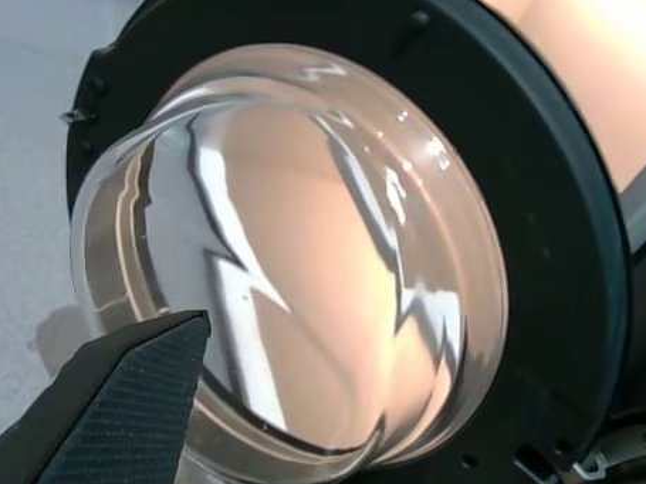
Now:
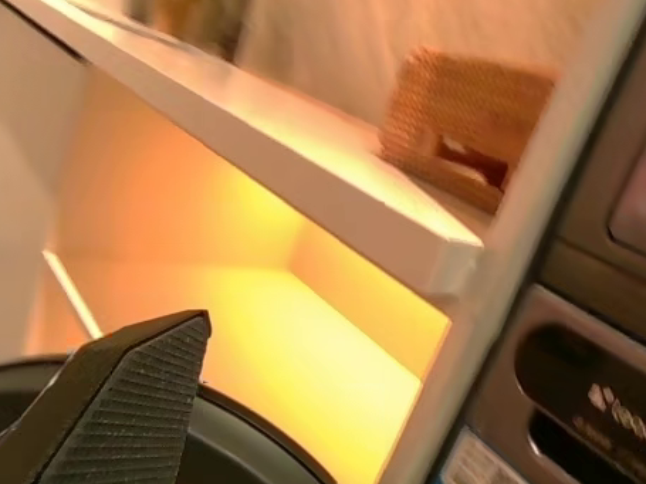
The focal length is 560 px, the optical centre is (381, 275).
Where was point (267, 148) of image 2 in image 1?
out of view
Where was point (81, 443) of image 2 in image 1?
on the gripper
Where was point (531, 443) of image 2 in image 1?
out of view
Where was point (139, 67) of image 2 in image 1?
out of view
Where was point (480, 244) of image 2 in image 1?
out of view
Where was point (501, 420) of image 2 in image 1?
out of view
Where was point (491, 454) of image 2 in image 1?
out of view
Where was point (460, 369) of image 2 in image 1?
out of view
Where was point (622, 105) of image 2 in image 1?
out of view
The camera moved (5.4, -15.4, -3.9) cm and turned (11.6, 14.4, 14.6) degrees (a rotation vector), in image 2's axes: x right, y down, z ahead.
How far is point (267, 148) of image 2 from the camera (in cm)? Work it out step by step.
Same point in image 1: out of view, so can't triangulate
Depth ≈ 43.2 cm
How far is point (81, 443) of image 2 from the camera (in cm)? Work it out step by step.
Same point in image 1: it moves with the camera, so can't triangulate
Depth ≈ 6.8 cm
